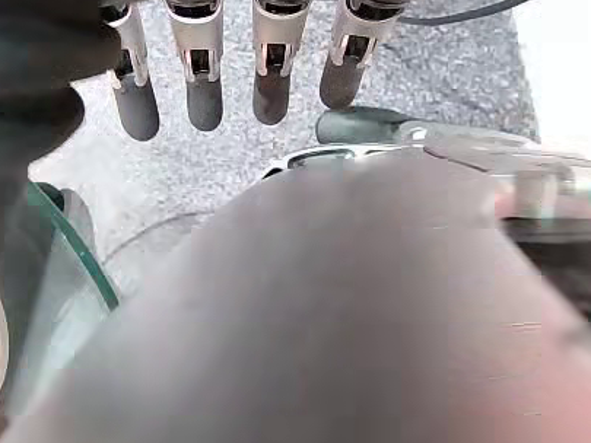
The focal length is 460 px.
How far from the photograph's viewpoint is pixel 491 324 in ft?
0.396

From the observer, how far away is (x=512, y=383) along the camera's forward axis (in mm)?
101

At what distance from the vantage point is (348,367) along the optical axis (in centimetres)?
10.2

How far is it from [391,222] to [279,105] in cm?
6.1

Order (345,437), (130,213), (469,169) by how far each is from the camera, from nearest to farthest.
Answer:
(345,437) → (469,169) → (130,213)

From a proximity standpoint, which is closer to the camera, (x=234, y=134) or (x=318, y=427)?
(x=318, y=427)

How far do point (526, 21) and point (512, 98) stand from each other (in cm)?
9.0

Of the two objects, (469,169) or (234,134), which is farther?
(234,134)

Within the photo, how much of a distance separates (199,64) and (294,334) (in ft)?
0.301

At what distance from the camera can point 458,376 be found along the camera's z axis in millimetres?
102

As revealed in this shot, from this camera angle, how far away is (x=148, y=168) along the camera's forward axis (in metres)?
0.726

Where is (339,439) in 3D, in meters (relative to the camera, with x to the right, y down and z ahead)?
(0.008, 0.040, 0.085)

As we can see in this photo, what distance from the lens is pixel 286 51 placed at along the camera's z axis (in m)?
0.141

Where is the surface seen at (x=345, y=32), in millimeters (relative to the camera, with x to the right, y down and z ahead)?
(15, -57, 144)

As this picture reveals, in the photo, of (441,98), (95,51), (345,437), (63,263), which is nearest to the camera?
(95,51)

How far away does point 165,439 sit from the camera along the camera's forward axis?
0.275 ft

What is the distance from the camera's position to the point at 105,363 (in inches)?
3.96

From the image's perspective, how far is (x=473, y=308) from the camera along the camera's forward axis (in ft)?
0.415

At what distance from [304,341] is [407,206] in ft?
0.179

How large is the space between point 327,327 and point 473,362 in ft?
0.105

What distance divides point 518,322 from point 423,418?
46 mm

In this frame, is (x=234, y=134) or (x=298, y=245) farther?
(x=234, y=134)

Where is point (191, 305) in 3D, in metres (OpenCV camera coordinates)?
(-0.027, 0.022, 0.120)
